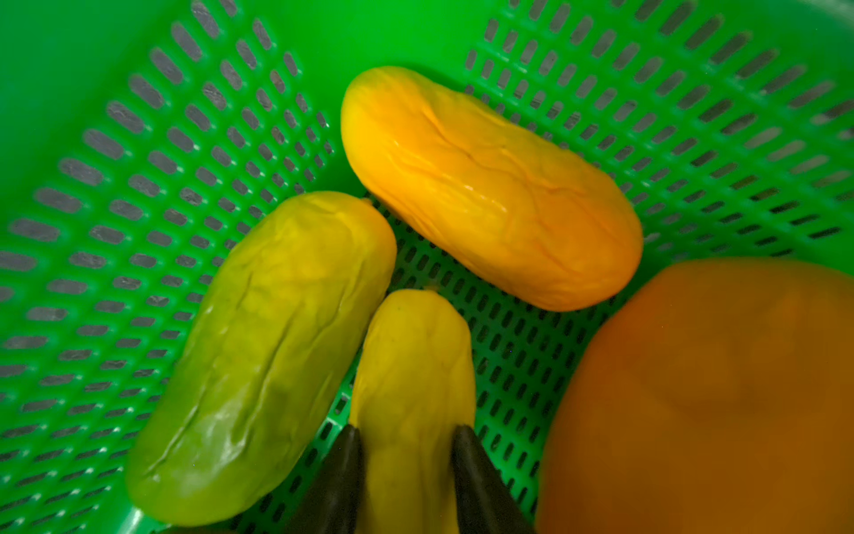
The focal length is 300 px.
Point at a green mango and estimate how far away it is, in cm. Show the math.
Pixel: (259, 351)
Edges: (192, 326), (334, 395)
Apparent size = √((334 − 192)² + (395 − 326)²) = 158 px
Actual size ≈ 4.6 cm
Distance from the camera = focal length × actual size ÷ apparent size = 300 × 4.6 ÷ 158 = 8.7 cm
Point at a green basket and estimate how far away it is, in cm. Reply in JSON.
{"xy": [139, 139], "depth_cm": 7.7}
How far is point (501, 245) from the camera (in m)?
0.089
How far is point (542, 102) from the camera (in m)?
0.108
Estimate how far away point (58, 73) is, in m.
0.060
